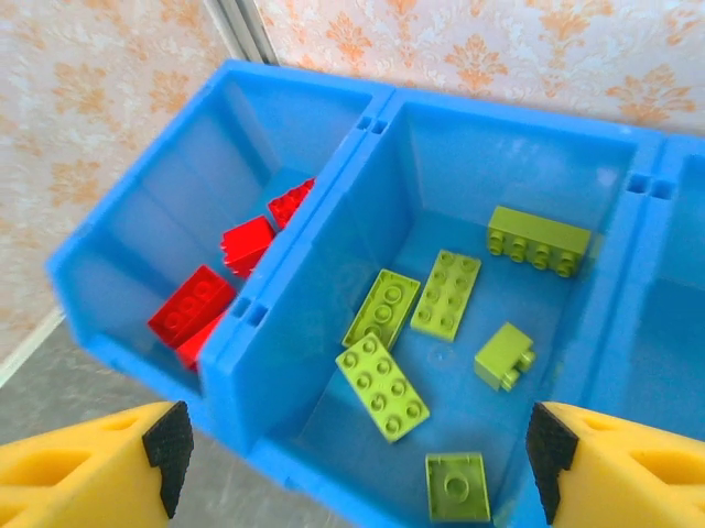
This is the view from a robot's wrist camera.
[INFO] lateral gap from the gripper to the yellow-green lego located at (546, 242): right 0.126 meters
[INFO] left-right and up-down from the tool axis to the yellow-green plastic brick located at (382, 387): right 0.016 meters and down 0.122 meters
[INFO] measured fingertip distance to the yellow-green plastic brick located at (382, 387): 0.189 meters
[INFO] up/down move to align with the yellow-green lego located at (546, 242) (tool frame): down 0.042 meters
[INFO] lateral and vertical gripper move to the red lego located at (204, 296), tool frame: left 0.120 meters and down 0.100 meters
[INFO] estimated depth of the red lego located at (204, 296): 0.336 meters
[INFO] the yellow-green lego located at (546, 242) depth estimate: 0.285 meters
